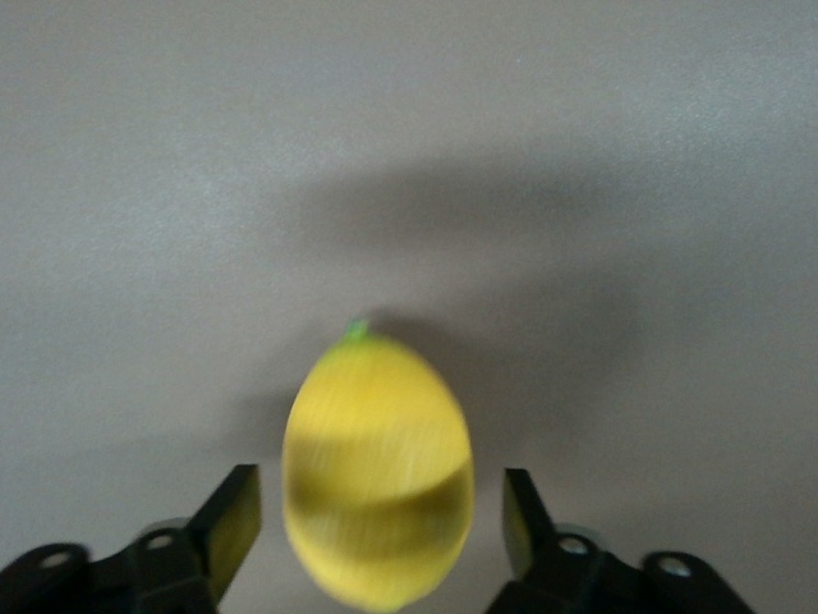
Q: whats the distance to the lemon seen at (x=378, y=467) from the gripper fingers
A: Around 28 mm to the lemon seen at (x=378, y=467).
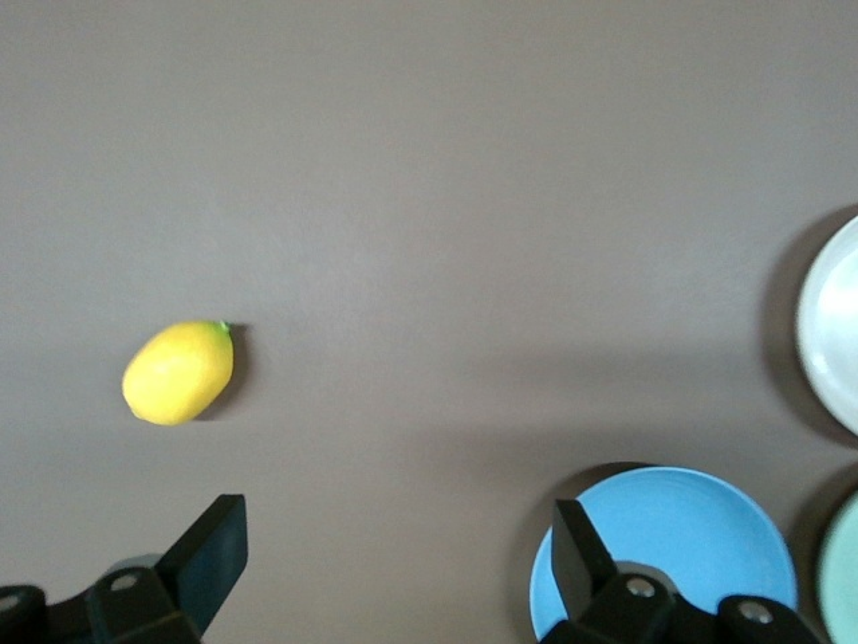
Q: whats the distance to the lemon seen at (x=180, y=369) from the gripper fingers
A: Around 260 mm to the lemon seen at (x=180, y=369).
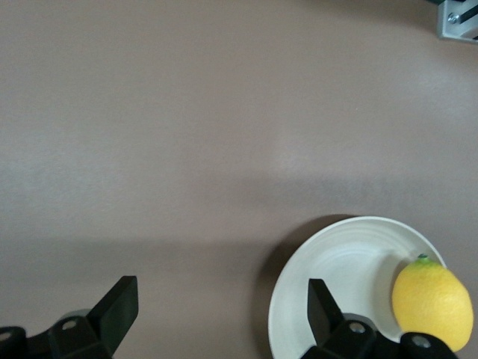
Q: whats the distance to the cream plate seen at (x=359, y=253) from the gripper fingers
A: Around 193 mm to the cream plate seen at (x=359, y=253).
